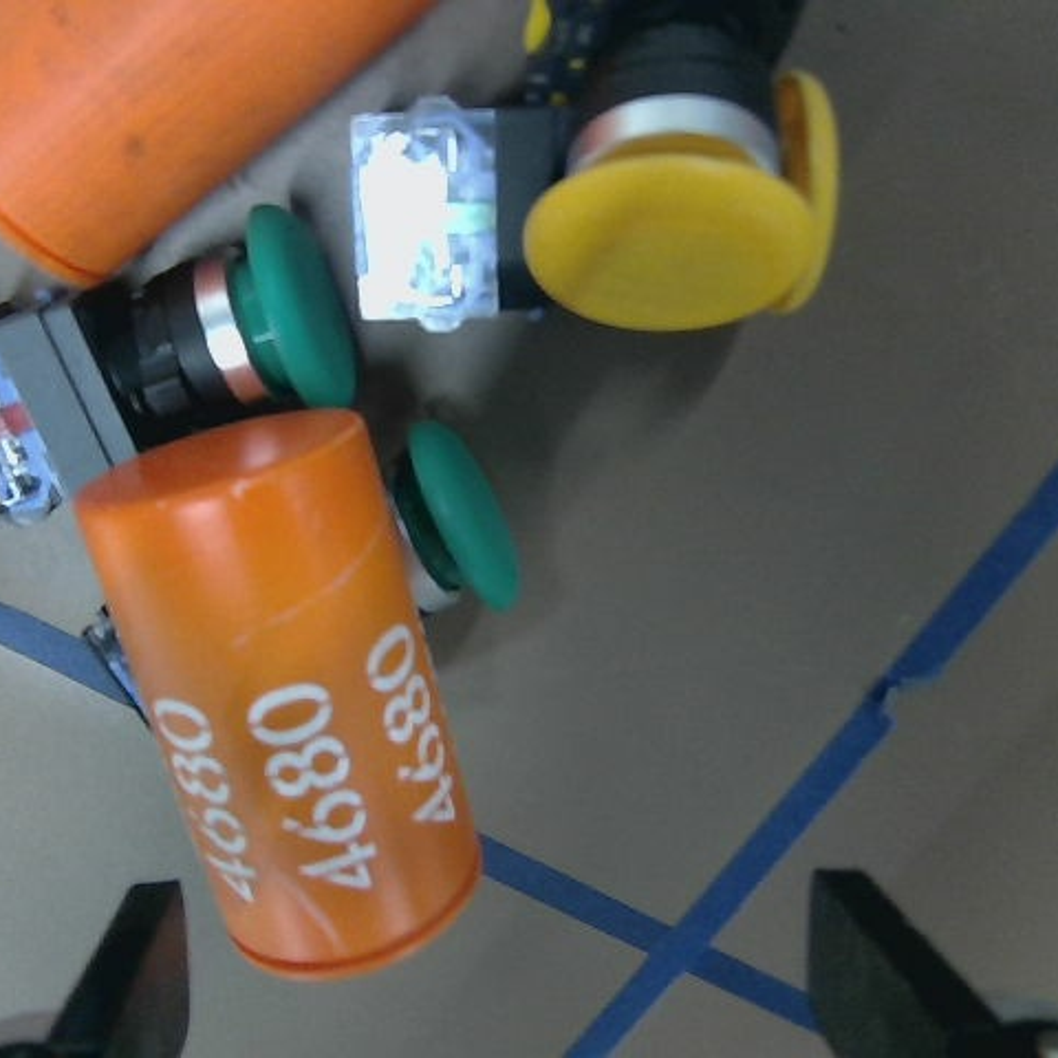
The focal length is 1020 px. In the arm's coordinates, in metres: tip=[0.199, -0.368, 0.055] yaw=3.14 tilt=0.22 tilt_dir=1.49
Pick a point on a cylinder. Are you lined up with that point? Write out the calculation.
Cylinder: at (243, 545)
Spot straight below the gripper: (485, 863)
Offset right in the picture: about -0.033 m
Offset up in the picture: about 0.062 m
Picture right, in the arm's axes = (cos(yaw), sin(yaw)) = (cos(3.14), sin(3.14)) = (-1.000, 0.002)
Picture up, in the arm's axes = (-sin(yaw), cos(yaw)) = (-0.002, -1.000)
Move = offset right * picture right + offset up * picture up = -0.033 * (-1.000, 0.002) + 0.062 * (-0.002, -1.000) = (0.033, -0.062) m
Goal = tip + move = (0.199, -0.368) + (0.033, -0.062) = (0.232, -0.430) m
Distance to move = sqrt(0.033^2 + (-0.062)^2) = 0.070 m
Lined up (within 0.02 m)? 0.070 >= 0.02, so no
